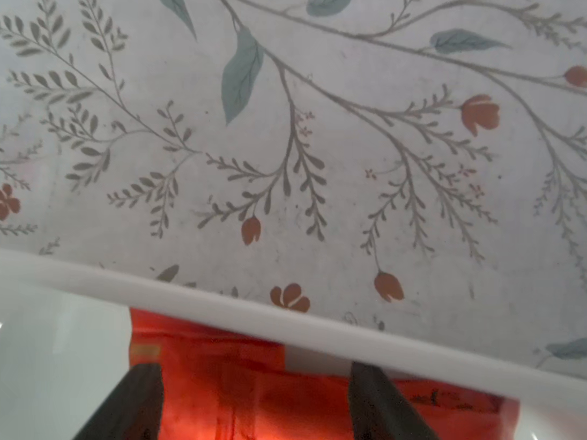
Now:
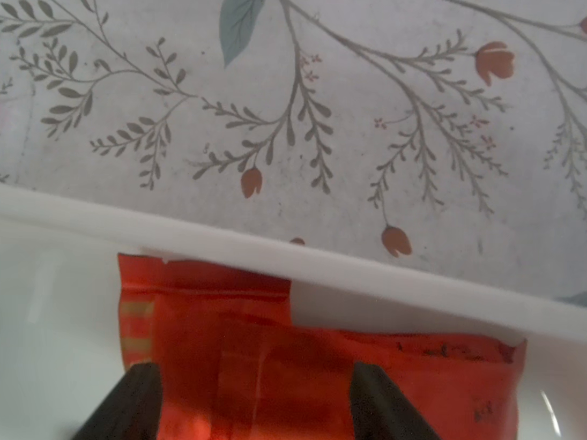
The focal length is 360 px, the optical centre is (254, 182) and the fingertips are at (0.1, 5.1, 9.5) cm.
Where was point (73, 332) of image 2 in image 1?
[89, 371]
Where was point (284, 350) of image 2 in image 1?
[277, 392]
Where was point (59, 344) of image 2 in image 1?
[76, 382]
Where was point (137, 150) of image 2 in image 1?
[148, 202]
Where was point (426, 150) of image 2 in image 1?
[416, 198]
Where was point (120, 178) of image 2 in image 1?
[133, 228]
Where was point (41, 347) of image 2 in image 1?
[60, 385]
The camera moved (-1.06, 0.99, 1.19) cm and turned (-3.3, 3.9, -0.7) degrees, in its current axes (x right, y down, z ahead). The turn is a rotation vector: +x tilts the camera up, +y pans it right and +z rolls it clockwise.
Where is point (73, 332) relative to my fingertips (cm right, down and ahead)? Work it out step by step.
Match in image 1: (89, 371)
Lens distortion: small, but non-square pixels can throw off triangulation
Estimated depth ~ 12.8 cm
Right of the camera ~ -6.4 cm
Down from the camera ~ 5.0 cm
Offset = (right, down, depth) - fingertips = (-6.4, 5.0, 12.8) - (0.1, 5.1, 9.5) = (-6.5, -0.1, 3.3) cm
Is that point where the fingertips would close? no
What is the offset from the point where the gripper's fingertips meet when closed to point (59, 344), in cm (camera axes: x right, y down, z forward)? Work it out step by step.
Match in image 1: (76, 382)
Lens distortion: small, but non-square pixels can throw off triangulation
Estimated depth ~ 12.8 cm
Right of the camera ~ -7.0 cm
Down from the camera ~ 5.4 cm
Offset = (right, down, depth) - fingertips = (-7.0, 5.4, 12.8) - (0.1, 5.1, 9.5) = (-7.1, 0.3, 3.3) cm
Is that point where the fingertips would close? no
